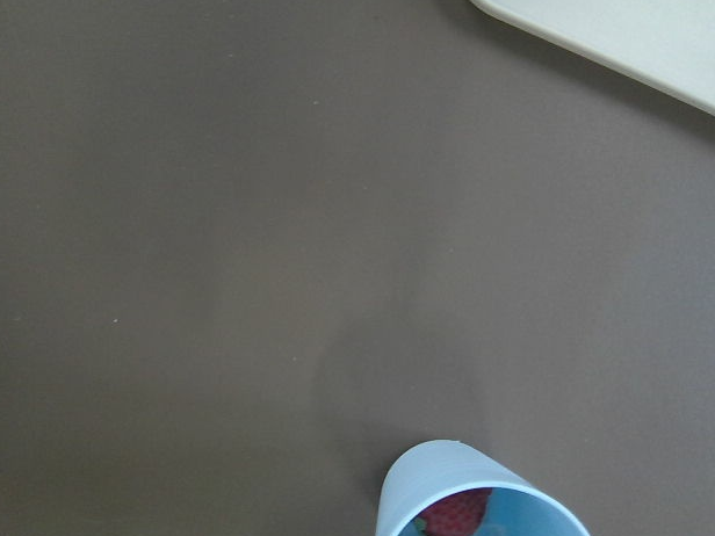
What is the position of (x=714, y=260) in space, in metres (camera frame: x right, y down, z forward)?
(0.176, -0.004, 0.264)

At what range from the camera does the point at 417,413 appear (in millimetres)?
255

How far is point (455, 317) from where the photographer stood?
0.257m

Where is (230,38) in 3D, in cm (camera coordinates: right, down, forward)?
(-6.0, -10.8, 25.7)

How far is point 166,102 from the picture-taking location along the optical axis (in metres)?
0.255

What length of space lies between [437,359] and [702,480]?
145mm

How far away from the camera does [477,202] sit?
0.851 feet

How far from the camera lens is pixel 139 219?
25.2cm

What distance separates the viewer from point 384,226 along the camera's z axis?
0.257 meters

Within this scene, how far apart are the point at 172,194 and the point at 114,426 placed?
0.111 m

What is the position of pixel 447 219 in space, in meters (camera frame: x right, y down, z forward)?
(0.043, -0.023, 0.259)

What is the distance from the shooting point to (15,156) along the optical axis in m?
0.250

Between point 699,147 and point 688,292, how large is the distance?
7.2cm

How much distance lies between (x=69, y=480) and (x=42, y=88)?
0.182 metres

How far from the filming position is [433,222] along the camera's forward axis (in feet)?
0.848

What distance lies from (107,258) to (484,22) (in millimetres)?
211

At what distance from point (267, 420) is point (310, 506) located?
4.5 cm

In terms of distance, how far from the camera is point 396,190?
25.8 cm
